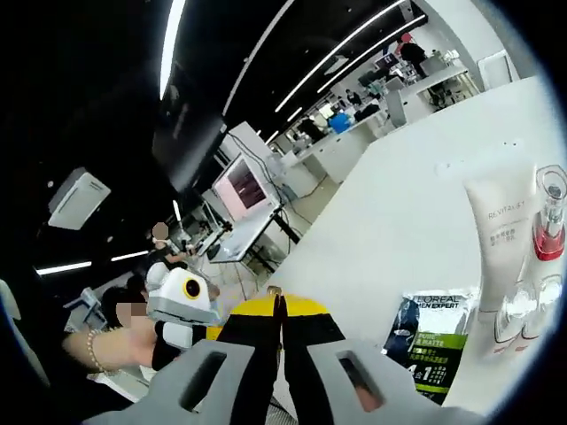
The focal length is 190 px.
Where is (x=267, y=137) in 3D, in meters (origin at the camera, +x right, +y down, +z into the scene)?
(-0.411, -2.299, 5.383)

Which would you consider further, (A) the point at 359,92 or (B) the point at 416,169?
(A) the point at 359,92

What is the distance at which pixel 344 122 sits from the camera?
235.3 centimetres

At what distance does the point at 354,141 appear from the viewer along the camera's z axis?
2330 millimetres

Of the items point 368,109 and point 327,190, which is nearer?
point 368,109

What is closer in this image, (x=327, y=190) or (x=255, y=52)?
(x=255, y=52)

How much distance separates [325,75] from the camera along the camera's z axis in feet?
14.764

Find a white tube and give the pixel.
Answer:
(499,239)

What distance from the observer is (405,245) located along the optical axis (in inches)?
11.42

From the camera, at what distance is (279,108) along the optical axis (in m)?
4.919

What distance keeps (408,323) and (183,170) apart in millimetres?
897

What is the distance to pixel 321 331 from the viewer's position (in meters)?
0.065

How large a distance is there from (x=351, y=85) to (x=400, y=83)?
2.243 m

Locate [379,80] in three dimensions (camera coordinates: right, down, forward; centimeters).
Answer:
(265.1, -357.1, 356.1)

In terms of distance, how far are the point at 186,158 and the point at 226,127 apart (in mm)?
307

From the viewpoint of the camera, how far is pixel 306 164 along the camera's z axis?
3820 mm

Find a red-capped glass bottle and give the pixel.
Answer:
[547, 220]

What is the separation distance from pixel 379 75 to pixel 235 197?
5.250m

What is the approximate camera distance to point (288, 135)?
5.297m
